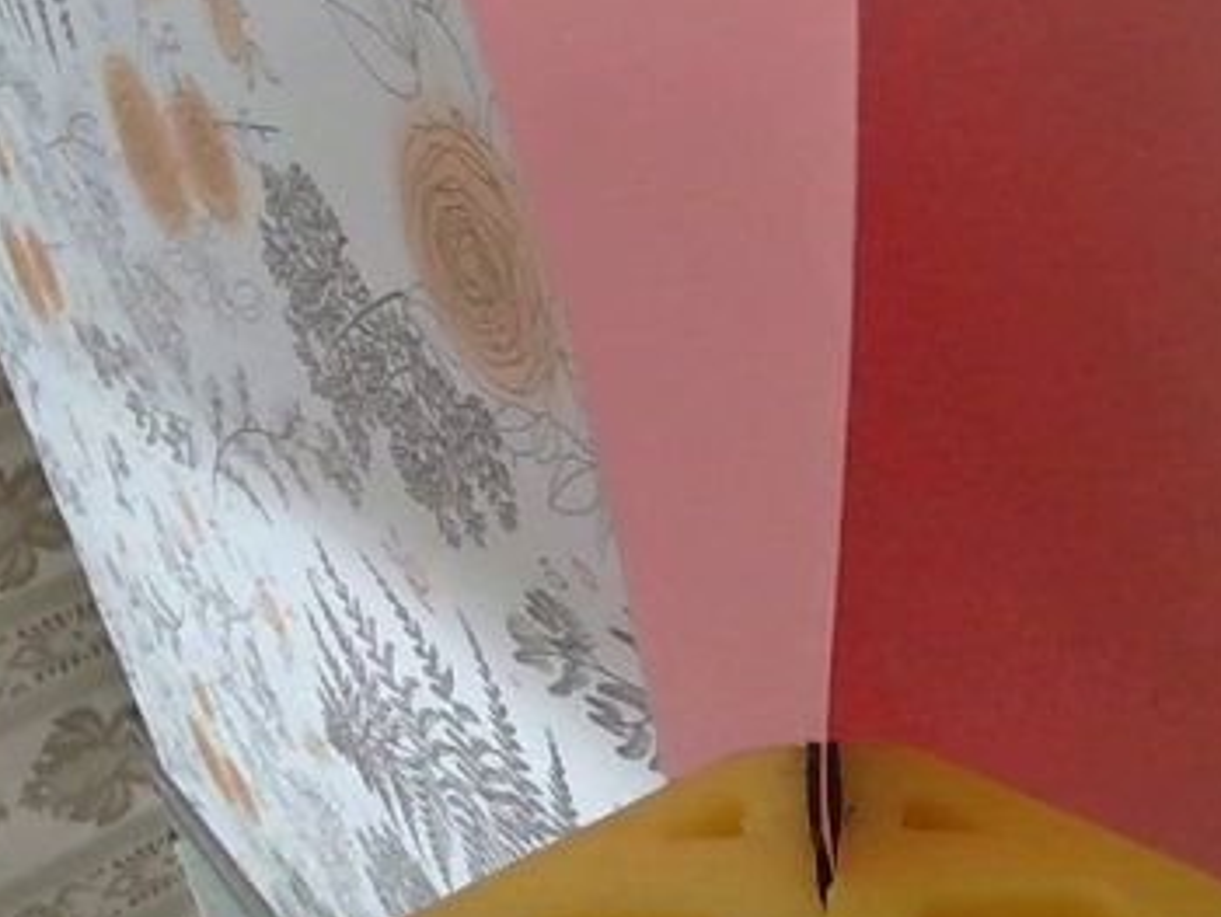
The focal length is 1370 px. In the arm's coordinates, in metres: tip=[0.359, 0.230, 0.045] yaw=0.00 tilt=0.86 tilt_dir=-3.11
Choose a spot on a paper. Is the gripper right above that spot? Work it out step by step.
Paper: pixel (1125, 590)
Where the gripper would land: (1115, 609)
Gap right in the image ≈ 0.001 m
Gap up in the image ≈ 0.002 m
Image right, in the arm's axes = (cos(yaw), sin(yaw)) = (cos(0.00), sin(0.00)) = (1.000, 0.000)
Image up, in the arm's axes = (-sin(yaw), cos(yaw)) = (0.000, 1.000)
Move = gap right · image right + gap up · image up = 0.001 · (1.000, 0.000) + 0.002 · (0.000, 1.000) = (0.001, 0.002) m
Target = tip + move = (0.359, 0.230) + (0.001, 0.002) = (0.360, 0.232) m
Length of the move = √(0.001² + 0.002²) = 0.002 m
Lined up (within 0.02 m)? 0.002 < 0.02, so yes
